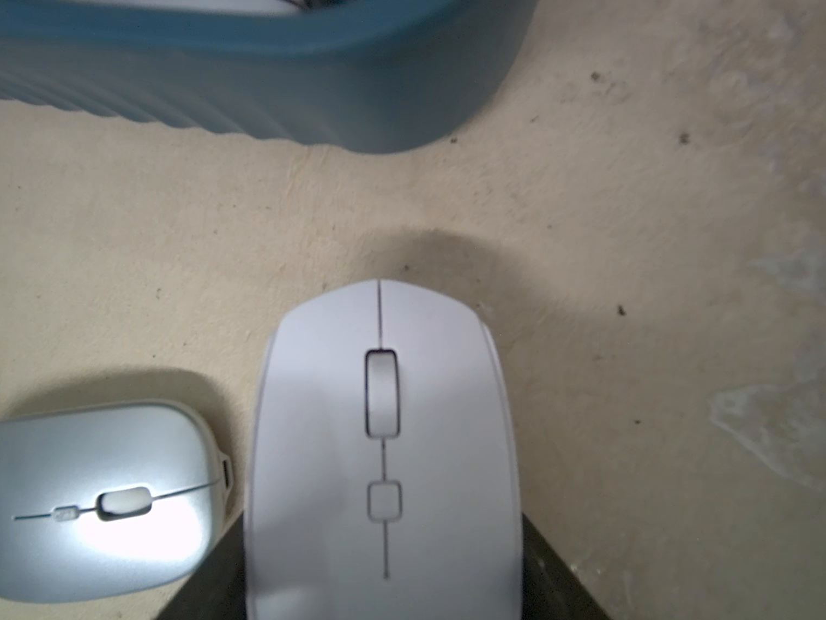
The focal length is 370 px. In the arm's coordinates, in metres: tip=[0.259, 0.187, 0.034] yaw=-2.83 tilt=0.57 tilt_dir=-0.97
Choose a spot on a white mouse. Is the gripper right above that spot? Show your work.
White mouse: at (384, 431)
Going straight down, the gripper lands at: (387, 534)
Offset right in the image ≈ 0.004 m
Offset up in the image ≈ 0.029 m
Image right, in the arm's axes = (cos(yaw), sin(yaw)) = (cos(-2.83), sin(-2.83)) = (-0.952, -0.307)
Image up, in the arm's axes = (-sin(yaw), cos(yaw)) = (0.307, -0.952)
Move = offset right · image right + offset up · image up = 0.004 · (-0.952, -0.307) + 0.029 · (0.307, -0.952) = (0.005, -0.029) m
Goal = tip + move = (0.259, 0.187) + (0.005, -0.029) = (0.264, 0.158) m
Length of the move = √(0.005² + (-0.029)²) = 0.029 m
Lined up (within 0.02 m)? 0.029 ≥ 0.02, so no
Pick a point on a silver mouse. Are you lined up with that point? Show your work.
Silver mouse: at (89, 499)
Going straight down, the gripper lands at: (387, 534)
Offset right in the image ≈ -0.096 m
Offset up in the image ≈ 0.000 m
Image right, in the arm's axes = (cos(yaw), sin(yaw)) = (cos(-2.83), sin(-2.83)) = (-0.952, -0.307)
Image up, in the arm's axes = (-sin(yaw), cos(yaw)) = (0.307, -0.952)
Move = offset right · image right + offset up · image up = -0.096 · (-0.952, -0.307) + 0.000 · (0.307, -0.952) = (0.091, 0.029) m
Goal = tip + move = (0.259, 0.187) + (0.091, 0.029) = (0.350, 0.216) m
Length of the move = √(0.091² + 0.029²) = 0.096 m
Lined up (within 0.02 m)? 0.096 ≥ 0.02, so no
